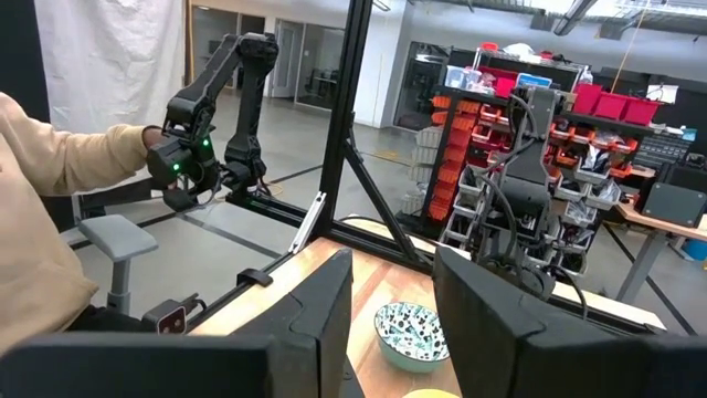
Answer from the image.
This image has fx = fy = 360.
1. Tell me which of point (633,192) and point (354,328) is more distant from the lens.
Point (633,192)
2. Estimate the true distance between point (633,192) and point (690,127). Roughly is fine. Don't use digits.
Two hundred fifty-eight centimetres
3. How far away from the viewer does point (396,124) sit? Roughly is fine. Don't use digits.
Five hundred forty-three centimetres
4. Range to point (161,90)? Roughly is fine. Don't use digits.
Two hundred sixty-eight centimetres
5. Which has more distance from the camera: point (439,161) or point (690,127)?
Point (690,127)
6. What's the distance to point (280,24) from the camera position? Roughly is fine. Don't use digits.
Five hundred fourteen centimetres
